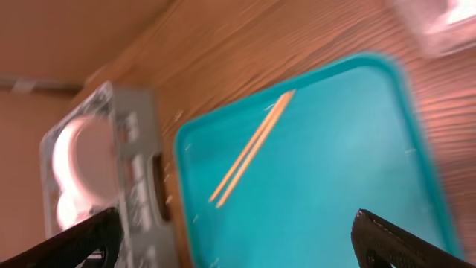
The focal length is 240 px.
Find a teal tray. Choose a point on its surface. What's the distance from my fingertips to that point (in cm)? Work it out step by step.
Where the fingertips would meet: at (235, 221), depth ≈ 9.5 cm
Teal tray: at (343, 162), depth ≈ 32.2 cm
Ahead = object depth - fingertip depth = 32.2 - 9.5 = 22.7 cm
Right of the fingertips ≈ 14.4 cm
Down from the fingertips ≈ 0.5 cm
Distance = √(ahead² + right² + down²) = √(22.7² + 14.4² + 0.5²) = 26.9 cm
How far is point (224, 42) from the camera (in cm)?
45.3
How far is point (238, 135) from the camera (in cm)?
42.8
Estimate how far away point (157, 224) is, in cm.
50.6
